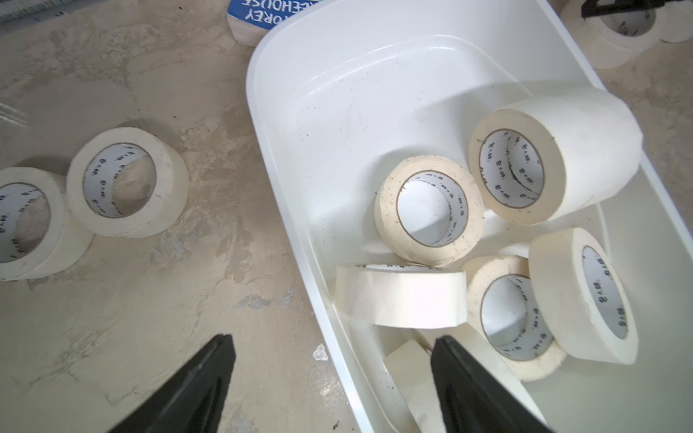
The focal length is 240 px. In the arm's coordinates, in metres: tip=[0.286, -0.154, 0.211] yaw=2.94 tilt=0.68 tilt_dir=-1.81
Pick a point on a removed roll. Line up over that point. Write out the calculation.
Removed roll: pixel (388, 295)
Spot straight below the gripper: (333, 301)
Offset right in the image ≈ 0.040 m
Offset up in the image ≈ 0.010 m
Image right, in the arm's axes = (cos(yaw), sin(yaw)) = (cos(2.94), sin(2.94)) = (-0.980, 0.200)
Image up, in the arm's axes = (-sin(yaw), cos(yaw)) = (-0.200, -0.980)
Move = offset right × image right + offset up × image up = 0.040 × (-0.980, 0.200) + 0.010 × (-0.200, -0.980) = (-0.041, -0.002) m
New position = tip + move = (0.286, -0.154) + (-0.041, -0.002) = (0.245, -0.156) m
Distance to move = √((-0.041)² + (-0.002)²) = 0.041 m
Lined up before moving (within 0.02 m)? 0.041 ≥ 0.02, so no
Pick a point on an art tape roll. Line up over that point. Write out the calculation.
Art tape roll: pixel (119, 146)
Spot straight below the gripper: (333, 301)
Offset right in the image ≈ -0.242 m
Offset up in the image ≈ 0.156 m
Image right, in the arm's axes = (cos(yaw), sin(yaw)) = (cos(2.94), sin(2.94)) = (-0.980, 0.200)
Image up, in the arm's axes = (-sin(yaw), cos(yaw)) = (-0.200, -0.980)
Move = offset right × image right + offset up × image up = -0.242 × (-0.980, 0.200) + 0.156 × (-0.200, -0.980) = (0.206, -0.201) m
New position = tip + move = (0.286, -0.154) + (0.206, -0.201) = (0.492, -0.355) m
Distance to move = √(0.206² + (-0.201)²) = 0.288 m
Lined up before moving (within 0.02 m)? 0.288 ≥ 0.02, so no
